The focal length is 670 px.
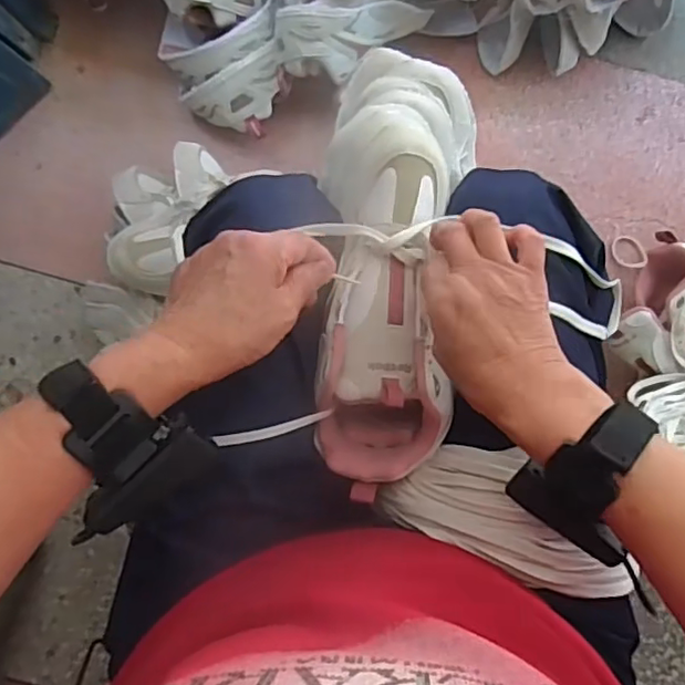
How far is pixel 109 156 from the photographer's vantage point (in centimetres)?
95.0

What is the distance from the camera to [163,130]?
37.71 inches

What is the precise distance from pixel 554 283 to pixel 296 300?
181 mm

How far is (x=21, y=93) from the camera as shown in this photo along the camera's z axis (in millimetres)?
922

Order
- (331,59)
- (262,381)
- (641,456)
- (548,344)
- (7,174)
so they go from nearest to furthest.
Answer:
1. (641,456)
2. (548,344)
3. (262,381)
4. (331,59)
5. (7,174)

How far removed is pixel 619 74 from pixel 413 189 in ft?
2.226

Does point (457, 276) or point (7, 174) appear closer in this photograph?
point (457, 276)

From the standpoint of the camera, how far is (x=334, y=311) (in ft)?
1.421

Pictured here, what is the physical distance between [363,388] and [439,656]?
185 millimetres

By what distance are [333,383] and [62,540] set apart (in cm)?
70.8

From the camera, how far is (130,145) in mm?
952

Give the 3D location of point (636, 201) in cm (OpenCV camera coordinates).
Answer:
(42.1, -20.1, 91.4)

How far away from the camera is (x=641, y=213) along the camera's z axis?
2.995 feet

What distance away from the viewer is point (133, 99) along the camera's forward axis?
0.979m

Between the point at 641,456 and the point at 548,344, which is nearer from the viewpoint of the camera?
the point at 641,456

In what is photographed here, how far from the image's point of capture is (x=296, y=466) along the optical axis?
1.485ft

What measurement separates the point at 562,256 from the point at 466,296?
0.112m

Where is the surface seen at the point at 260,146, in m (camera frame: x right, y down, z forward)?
(-0.115, -0.281, 0.942)

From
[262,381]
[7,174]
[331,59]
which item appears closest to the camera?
[262,381]

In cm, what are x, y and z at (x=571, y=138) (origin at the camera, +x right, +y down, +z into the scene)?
(33.0, -29.3, 92.0)

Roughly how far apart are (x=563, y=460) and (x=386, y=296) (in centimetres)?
15.5

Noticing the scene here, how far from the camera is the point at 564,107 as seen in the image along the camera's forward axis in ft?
3.047

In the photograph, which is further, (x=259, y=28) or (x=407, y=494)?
(x=259, y=28)
